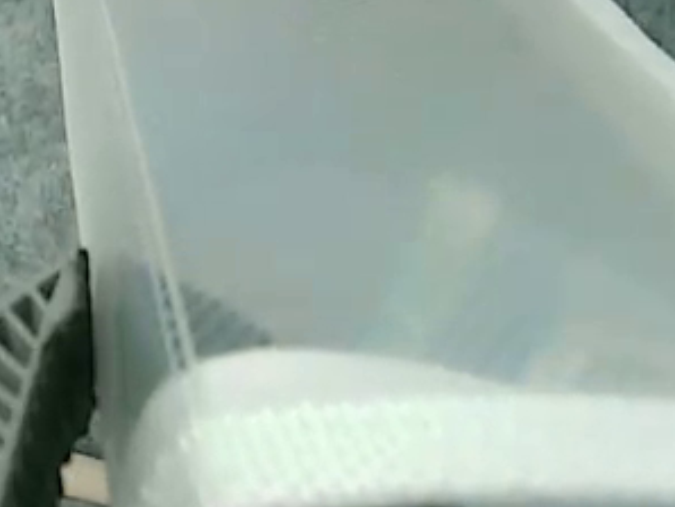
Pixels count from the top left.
In this image, the depth of the pouch near (x=386, y=148) is roughly 26.2 cm.
The z-distance from the camera to pixel (x=619, y=73) is 29.7 cm.
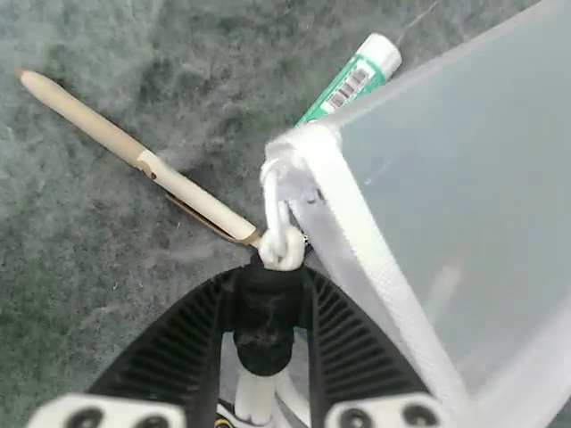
In this image, the depth of pixel (x=341, y=295) is roughly 11.2 cm.
The z-distance from the camera to the tabletop near (x=72, y=251) is 20.3 cm.
